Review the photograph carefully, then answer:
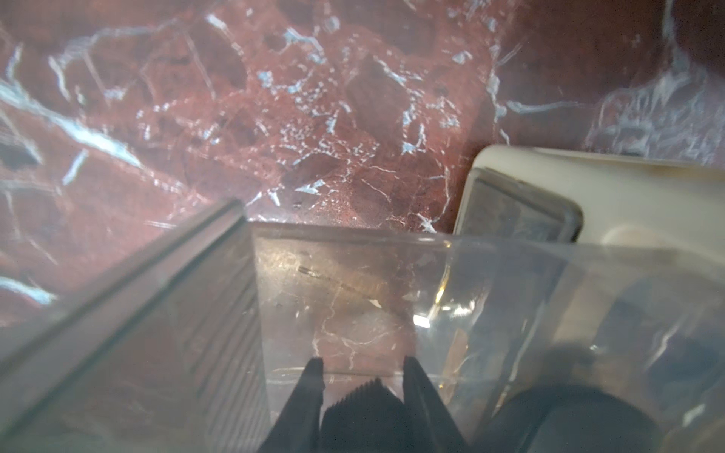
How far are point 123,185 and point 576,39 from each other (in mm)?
254

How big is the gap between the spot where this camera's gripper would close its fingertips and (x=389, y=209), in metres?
0.091

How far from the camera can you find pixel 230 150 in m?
0.135

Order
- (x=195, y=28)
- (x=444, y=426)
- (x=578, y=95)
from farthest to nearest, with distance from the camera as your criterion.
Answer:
(x=578, y=95) > (x=195, y=28) > (x=444, y=426)

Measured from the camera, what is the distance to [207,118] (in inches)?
5.03

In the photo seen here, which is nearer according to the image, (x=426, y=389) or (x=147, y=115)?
(x=426, y=389)

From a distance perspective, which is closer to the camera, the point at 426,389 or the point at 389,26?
the point at 426,389

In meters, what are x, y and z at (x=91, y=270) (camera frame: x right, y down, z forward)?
(-0.159, 0.025, 0.149)

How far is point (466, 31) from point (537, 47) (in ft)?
0.139

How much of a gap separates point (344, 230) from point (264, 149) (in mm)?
64

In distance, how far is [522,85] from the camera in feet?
0.470

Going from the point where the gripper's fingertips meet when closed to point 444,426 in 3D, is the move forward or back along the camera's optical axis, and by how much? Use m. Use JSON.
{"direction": "back", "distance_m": 0.032}

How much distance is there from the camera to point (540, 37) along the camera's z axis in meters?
0.135

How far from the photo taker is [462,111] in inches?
5.67

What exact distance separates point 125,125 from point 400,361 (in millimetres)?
170

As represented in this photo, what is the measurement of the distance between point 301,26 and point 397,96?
0.055 m

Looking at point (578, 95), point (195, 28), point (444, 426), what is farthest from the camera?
point (578, 95)

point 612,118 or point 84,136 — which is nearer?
point 84,136

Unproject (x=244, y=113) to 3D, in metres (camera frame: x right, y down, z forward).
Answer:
(-0.060, -0.054, 0.129)

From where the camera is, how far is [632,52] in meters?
0.145

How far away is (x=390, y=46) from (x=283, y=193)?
9.2 cm

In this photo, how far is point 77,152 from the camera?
125 millimetres

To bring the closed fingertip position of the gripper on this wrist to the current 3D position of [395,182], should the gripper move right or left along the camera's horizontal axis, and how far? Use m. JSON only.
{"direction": "right", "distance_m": 0.021}

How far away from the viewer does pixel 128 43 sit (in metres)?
0.112

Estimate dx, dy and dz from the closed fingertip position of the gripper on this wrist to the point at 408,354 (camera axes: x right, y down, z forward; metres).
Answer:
(0.021, 0.004, 0.020)

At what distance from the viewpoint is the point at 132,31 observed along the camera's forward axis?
111 millimetres

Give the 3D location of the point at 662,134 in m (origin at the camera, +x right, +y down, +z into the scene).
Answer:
(0.200, -0.057, 0.168)
